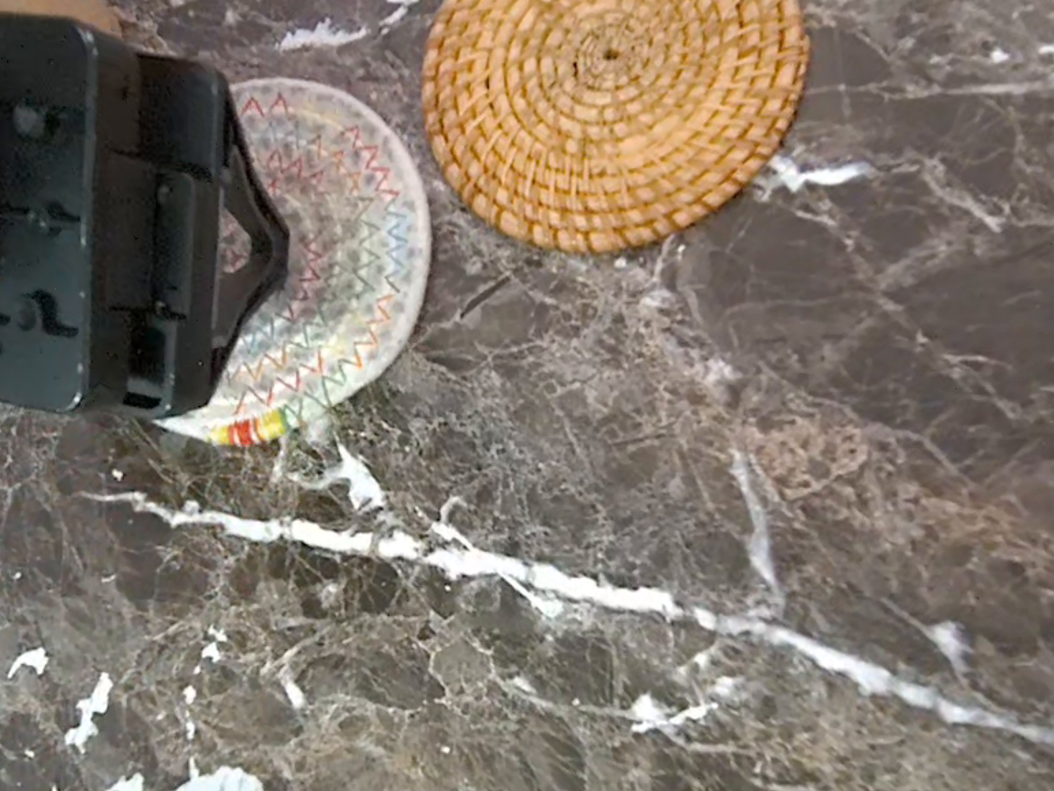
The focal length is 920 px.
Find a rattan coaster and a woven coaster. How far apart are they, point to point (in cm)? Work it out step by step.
Rattan coaster: pixel (616, 36), depth ≈ 25.9 cm
Woven coaster: pixel (333, 321), depth ≈ 25.5 cm
Gap across the image ≈ 10.9 cm
Depth gap = 25.9 − 25.5 = 0.4 cm
Total distance = √(gap across the image² + depth gap²) = √(10.9² + 0.4²) = 10.9 cm
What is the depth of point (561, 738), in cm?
23.0
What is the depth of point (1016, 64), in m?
0.24
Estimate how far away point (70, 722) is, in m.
0.26
